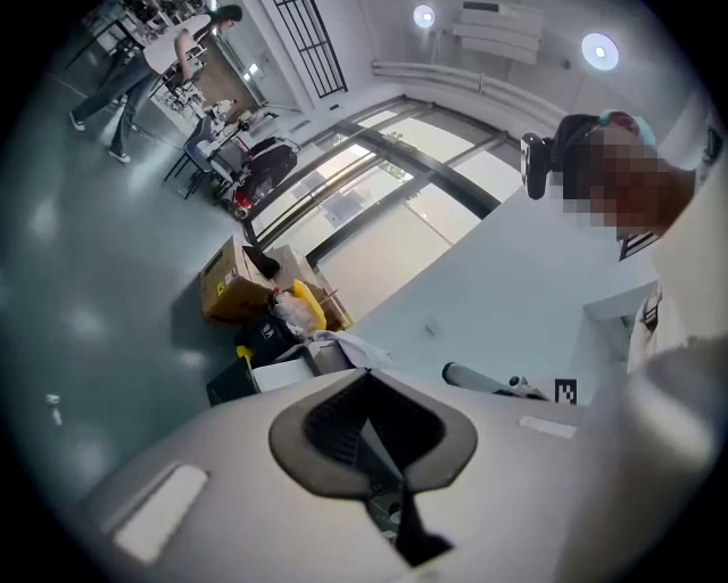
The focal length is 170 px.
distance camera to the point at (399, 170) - 1.97 metres.
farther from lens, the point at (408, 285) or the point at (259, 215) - The point at (259, 215).
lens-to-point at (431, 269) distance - 1.21 metres.
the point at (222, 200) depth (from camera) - 1.95 metres.
